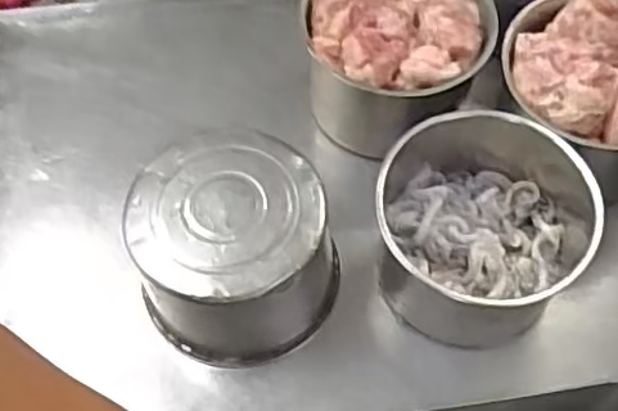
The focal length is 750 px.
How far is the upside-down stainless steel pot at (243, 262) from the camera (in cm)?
63.1
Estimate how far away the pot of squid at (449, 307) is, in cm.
64.6
